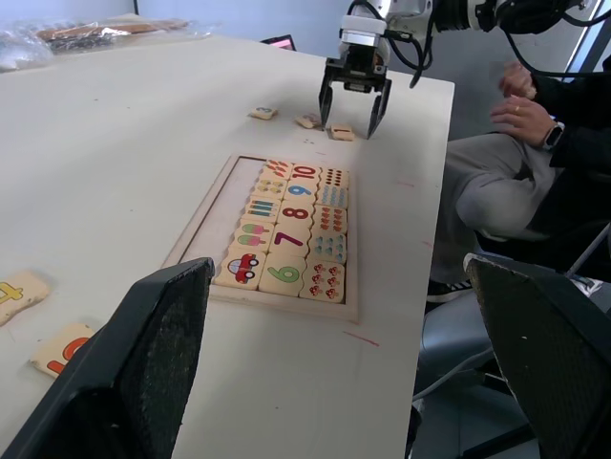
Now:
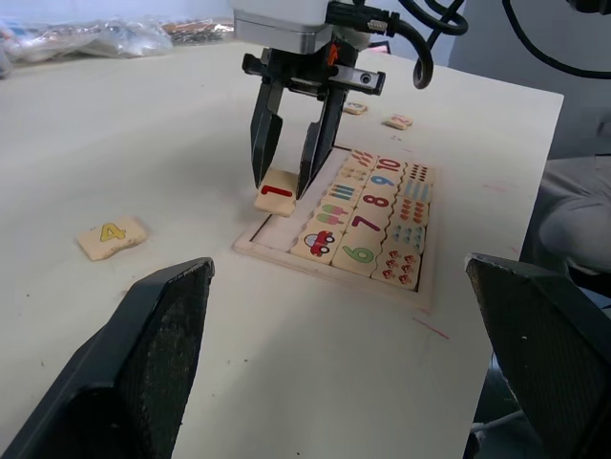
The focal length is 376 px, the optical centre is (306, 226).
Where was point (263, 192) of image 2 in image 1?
moved
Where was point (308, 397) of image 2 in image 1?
[251, 439]
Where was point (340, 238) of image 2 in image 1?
[264, 259]
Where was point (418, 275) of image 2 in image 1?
[344, 287]
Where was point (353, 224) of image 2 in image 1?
[276, 242]
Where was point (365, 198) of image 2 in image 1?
[284, 212]
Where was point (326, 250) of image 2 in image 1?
[252, 274]
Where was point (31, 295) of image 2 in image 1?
out of view
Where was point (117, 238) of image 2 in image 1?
[13, 299]
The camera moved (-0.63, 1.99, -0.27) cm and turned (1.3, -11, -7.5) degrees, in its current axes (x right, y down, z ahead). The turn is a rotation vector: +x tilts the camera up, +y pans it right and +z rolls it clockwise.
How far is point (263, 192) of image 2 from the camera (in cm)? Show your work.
Match in image 1: it moved, so can't triangulate
Depth by eye ≈ 25.9 cm
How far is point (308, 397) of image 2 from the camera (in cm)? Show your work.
Match in image 1: (251, 439)
Lens distortion: small
Corrected for the turn = (251, 439) rotated by (-1.3, 11, 7.5) degrees = (295, 442)
Shift in y = 442 - 397 = 45 px
Pixels from centre = 442 - 226 = 216 px
Depth = (focal length × move down - pixels from centre × move ahead) / shift = (376 × 1.99 - 216 × (-0.27)) / 45 = (748.24 - (-58.32)) / 45 = 806.56 / 45 = 17.9 cm
